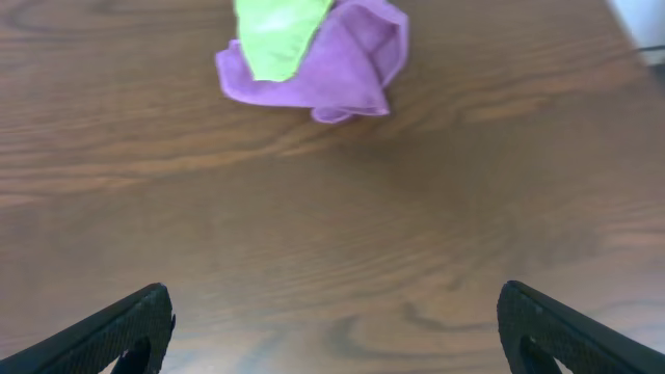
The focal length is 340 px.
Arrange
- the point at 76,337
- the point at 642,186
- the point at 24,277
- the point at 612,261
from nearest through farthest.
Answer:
the point at 76,337 → the point at 24,277 → the point at 612,261 → the point at 642,186

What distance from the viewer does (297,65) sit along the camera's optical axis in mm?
360

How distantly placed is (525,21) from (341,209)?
0.365 metres

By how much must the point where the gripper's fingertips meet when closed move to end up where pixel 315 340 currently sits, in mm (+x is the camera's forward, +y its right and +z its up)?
(229, -13, -114)

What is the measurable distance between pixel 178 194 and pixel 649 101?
1.907 ft

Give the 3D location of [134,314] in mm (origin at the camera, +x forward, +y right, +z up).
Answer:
(82, -48, -32)

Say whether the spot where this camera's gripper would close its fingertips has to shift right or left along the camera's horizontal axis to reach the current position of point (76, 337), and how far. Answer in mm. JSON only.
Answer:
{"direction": "left", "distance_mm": 51}

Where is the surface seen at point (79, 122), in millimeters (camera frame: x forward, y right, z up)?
(378, -283, 71)

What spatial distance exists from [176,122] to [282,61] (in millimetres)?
140

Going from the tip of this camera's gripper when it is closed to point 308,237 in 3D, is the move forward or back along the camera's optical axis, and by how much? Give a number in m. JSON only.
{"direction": "forward", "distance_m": 0.257}

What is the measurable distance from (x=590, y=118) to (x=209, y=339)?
0.500 m

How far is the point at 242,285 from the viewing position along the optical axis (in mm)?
335

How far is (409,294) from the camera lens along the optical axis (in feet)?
1.116

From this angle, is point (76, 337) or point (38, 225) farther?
point (38, 225)

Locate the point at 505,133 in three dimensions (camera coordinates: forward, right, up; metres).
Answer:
(0.399, 0.209, 0.061)

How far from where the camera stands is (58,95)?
387 millimetres

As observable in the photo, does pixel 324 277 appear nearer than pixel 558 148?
Yes

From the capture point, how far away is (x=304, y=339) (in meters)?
0.323

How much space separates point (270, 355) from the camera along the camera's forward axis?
0.317 m

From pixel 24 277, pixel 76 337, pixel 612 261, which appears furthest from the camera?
pixel 612 261

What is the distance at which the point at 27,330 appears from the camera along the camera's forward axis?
0.313 m

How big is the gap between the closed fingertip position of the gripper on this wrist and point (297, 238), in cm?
25.9

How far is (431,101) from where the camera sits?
0.407 metres

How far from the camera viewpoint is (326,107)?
0.371m

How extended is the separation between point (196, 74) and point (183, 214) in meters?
0.172

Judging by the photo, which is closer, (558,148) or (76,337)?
(76,337)
